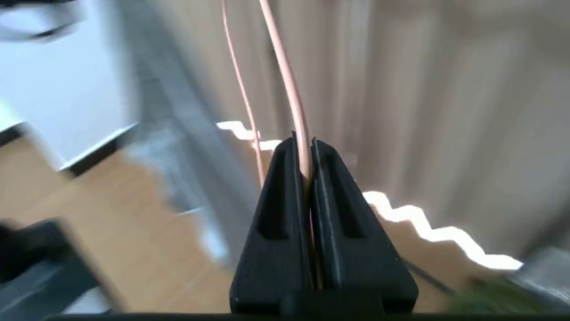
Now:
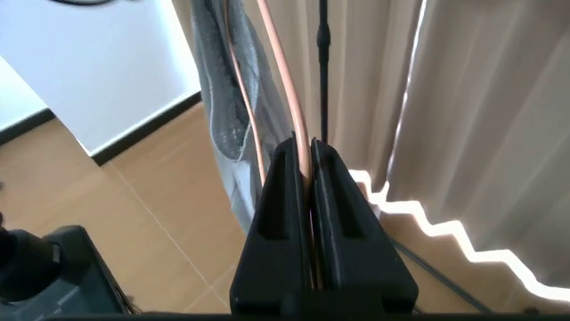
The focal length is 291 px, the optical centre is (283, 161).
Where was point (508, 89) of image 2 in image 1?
[433, 84]
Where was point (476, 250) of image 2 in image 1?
[431, 229]
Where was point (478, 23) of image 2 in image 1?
[404, 29]
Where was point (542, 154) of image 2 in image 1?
[469, 139]
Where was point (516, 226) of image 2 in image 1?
[459, 205]
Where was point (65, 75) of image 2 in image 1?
[36, 88]
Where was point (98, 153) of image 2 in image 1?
[74, 164]
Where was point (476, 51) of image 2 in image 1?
[406, 52]
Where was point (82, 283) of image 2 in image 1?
[60, 264]
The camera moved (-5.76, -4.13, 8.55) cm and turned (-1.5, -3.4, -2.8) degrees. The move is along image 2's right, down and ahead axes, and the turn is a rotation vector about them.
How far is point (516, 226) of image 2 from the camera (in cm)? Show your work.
Same point in image 1: (459, 205)
Lens distortion: small
Corrected for the turn = (459, 205) rotated by (1.5, 3.4, 2.8) degrees = (480, 208)
Parallax in x = 480 - 516 = -36 px
Pixels from centre = 480 - 283 = 197 px
Depth = (focal length * move right - pixels from centre * move ahead) / parallax = (291 * (-5.76) - 197 * 8.55) / (-36) = (-1676.16 - 1684.35) / (-36) = -3360.51 / (-36) = 93.3 cm
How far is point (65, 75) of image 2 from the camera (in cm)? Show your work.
Same point in image 1: (36, 88)
Lens distortion: small
Corrected for the turn = (36, 88) rotated by (1.5, 3.4, 2.8) degrees = (66, 72)
Parallax in y = 72 - 75 = -3 px, too small to triangulate
Estimated depth ≈ 156.2 cm
